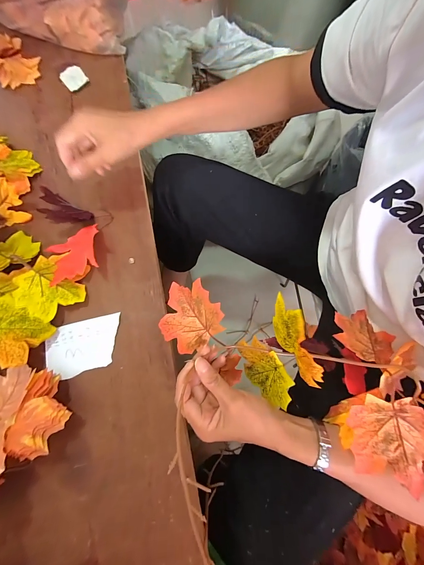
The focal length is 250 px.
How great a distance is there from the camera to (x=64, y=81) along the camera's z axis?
49.5 cm

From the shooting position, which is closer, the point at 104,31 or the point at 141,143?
the point at 141,143

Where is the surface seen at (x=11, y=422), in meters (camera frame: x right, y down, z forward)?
(-0.219, 0.153, 0.273)

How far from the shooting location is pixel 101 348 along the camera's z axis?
0.321m

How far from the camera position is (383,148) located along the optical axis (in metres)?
0.211

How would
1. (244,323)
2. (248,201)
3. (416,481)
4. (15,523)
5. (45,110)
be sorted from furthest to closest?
(244,323), (45,110), (248,201), (15,523), (416,481)

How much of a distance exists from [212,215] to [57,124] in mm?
340

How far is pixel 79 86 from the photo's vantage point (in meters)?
0.489

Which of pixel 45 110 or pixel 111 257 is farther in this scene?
pixel 45 110

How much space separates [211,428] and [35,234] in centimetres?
37.2

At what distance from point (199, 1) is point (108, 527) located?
6.783 ft

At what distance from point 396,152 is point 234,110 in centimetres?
22.1

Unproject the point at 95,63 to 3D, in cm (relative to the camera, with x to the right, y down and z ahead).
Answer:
(-23.5, -44.2, 50.6)

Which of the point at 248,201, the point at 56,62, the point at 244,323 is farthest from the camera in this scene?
the point at 244,323

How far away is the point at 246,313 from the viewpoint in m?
0.793

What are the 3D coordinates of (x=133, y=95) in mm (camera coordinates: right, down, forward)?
(-200, -475, 637)

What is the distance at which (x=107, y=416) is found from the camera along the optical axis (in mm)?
301

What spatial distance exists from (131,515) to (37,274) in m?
0.304

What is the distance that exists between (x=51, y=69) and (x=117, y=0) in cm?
18.6

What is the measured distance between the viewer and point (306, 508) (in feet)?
0.902

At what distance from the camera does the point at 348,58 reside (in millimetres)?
234

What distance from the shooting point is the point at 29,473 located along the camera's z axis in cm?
27.9

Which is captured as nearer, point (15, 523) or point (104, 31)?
point (15, 523)
